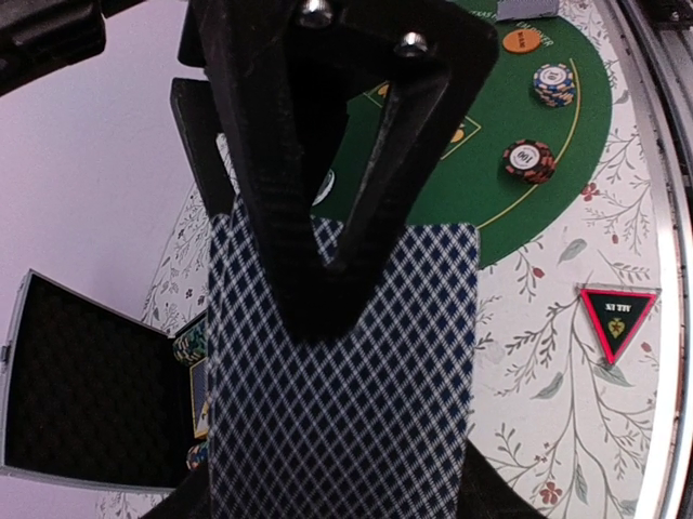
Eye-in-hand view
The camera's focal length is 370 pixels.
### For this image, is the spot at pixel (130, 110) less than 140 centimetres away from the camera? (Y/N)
Y.

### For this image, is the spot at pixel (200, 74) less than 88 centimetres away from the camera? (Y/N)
Y.

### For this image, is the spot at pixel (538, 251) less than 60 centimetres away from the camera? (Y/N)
Y.

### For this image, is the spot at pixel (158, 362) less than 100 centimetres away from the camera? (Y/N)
Y.

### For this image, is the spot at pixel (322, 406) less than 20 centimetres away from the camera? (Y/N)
Y.

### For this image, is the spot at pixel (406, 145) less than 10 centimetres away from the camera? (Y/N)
Y.

